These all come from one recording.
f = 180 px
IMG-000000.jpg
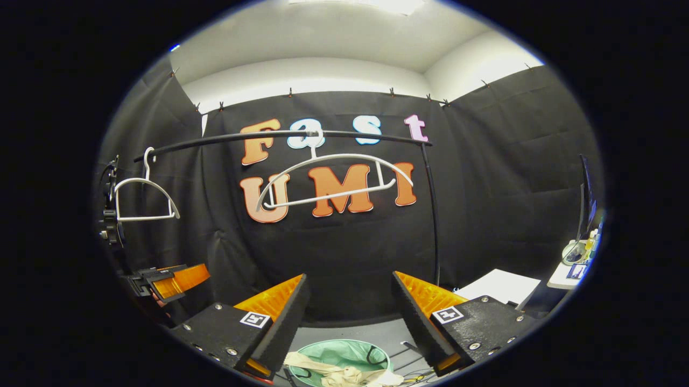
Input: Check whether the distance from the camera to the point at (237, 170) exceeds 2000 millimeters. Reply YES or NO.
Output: NO.
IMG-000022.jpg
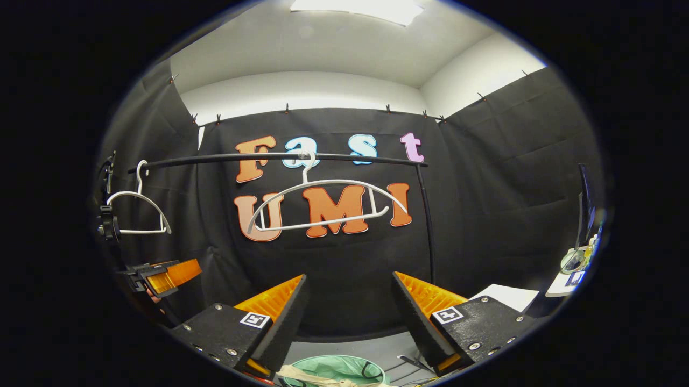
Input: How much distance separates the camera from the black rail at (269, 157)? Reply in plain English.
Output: Maybe 364 millimeters.
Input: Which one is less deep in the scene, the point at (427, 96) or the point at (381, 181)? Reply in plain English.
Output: The point at (381, 181), I think.
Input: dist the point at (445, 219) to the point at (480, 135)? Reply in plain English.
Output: 843 millimeters
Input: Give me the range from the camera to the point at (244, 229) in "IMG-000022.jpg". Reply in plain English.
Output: It's 932 millimeters away.
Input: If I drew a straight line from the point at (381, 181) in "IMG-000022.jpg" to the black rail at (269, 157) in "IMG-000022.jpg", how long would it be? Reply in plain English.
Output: Around 925 millimeters.
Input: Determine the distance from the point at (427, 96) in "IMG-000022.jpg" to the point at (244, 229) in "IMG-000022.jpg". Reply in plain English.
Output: approx 2961 millimeters
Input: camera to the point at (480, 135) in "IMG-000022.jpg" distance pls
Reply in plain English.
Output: The camera is 981 millimeters from the point at (480, 135) in "IMG-000022.jpg".
